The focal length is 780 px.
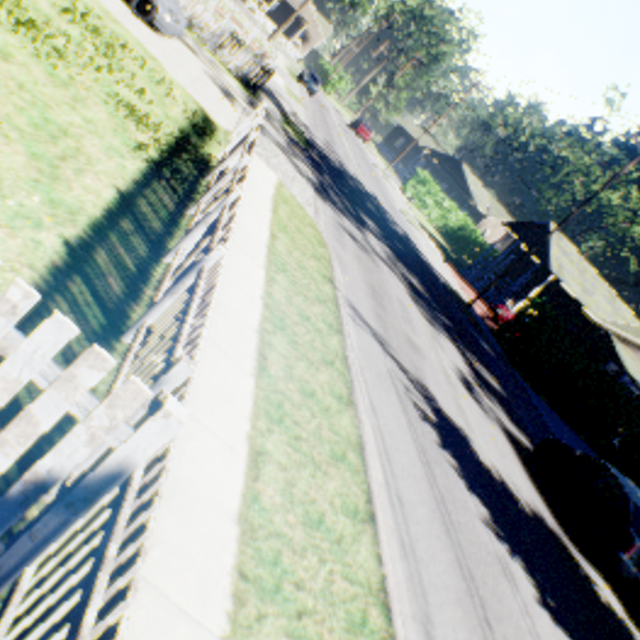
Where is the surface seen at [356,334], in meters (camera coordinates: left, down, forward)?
(-0.72, 0.23, 15.23)

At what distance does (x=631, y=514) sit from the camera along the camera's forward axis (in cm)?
1729

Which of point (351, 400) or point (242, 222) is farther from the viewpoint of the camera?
point (242, 222)

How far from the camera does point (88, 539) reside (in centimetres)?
389

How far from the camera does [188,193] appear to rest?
12821 mm

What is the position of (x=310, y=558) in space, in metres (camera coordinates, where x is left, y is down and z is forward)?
(0.08, 2.07, 7.09)

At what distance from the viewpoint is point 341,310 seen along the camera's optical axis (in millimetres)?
15161

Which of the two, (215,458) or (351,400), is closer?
(215,458)

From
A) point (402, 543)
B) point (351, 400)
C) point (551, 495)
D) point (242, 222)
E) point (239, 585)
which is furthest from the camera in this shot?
point (551, 495)

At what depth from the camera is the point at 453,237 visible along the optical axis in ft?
228

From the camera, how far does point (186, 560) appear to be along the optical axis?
5641 millimetres

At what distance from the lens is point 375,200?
4086 cm

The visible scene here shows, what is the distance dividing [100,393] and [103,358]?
2947 mm

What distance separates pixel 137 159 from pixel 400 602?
24.4 ft

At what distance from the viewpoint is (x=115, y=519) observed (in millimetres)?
3639

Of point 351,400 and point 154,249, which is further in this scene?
point 351,400

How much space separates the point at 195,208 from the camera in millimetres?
12000

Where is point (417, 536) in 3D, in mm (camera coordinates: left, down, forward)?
(-1226, 2661, 9976)

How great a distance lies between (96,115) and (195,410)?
639 cm

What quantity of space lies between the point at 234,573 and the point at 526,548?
9.08 meters

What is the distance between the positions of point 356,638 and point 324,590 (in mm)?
459

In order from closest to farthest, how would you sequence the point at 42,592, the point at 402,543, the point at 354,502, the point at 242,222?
the point at 42,592
the point at 354,502
the point at 402,543
the point at 242,222

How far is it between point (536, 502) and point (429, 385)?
11.3 feet
